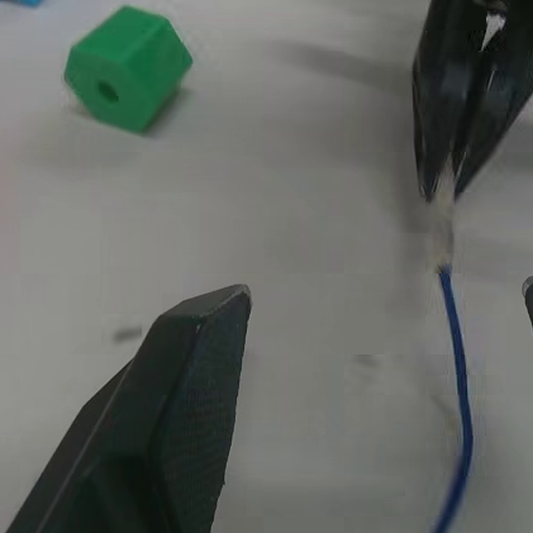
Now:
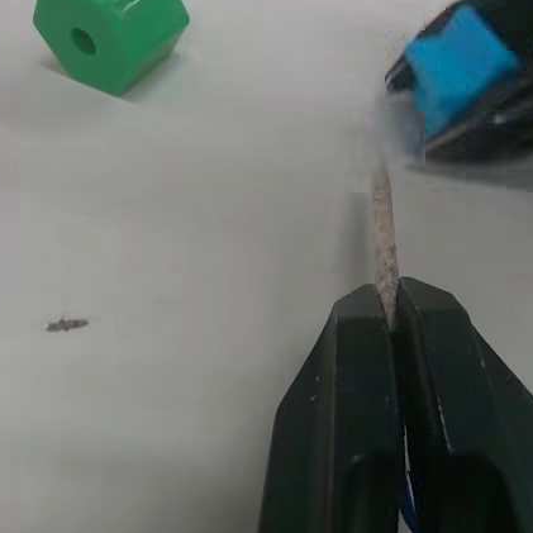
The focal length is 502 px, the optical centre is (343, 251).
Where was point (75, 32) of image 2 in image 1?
[100, 85]
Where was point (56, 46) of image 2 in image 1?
[86, 98]
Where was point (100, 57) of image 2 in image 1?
[123, 103]
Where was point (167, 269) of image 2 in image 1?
[198, 278]
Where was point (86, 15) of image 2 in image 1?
[109, 72]
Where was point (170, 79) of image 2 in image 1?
[180, 111]
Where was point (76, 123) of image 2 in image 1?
[107, 160]
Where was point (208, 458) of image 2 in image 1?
[247, 424]
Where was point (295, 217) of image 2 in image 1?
[298, 224]
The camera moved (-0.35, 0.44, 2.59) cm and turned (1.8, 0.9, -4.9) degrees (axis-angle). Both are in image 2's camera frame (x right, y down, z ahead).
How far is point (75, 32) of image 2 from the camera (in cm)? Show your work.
Match in image 1: (100, 85)
Lens distortion: small
Without the rotation = (100, 85) rotated by (-1.8, -0.9, 4.9) degrees = (107, 81)
Shift in y = 81 − 32 = 49 px
Pixels from centre = 81 − 251 = -170 px
Depth = (focal length × move down − pixels from centre × move ahead) ÷ shift = (502 × 0.44 − (-170) × 2.59) ÷ 49 = (220.88 − (-440.3)) ÷ 49 = 661.18 ÷ 49 = 13.5 cm
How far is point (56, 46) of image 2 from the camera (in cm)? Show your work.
Match in image 1: (86, 98)
Lens distortion: small
Without the rotation = (86, 98) rotated by (-1.8, -0.9, 4.9) degrees = (92, 92)
Shift in y = 92 − 46 = 46 px
Pixels from centre = 92 − 251 = -159 px
Depth = (focal length × move down − pixels from centre × move ahead) ÷ shift = (502 × 0.44 − (-159) × 2.59) ÷ 46 = (220.88 − (-411.81)) ÷ 46 = 632.69 ÷ 46 = 13.8 cm
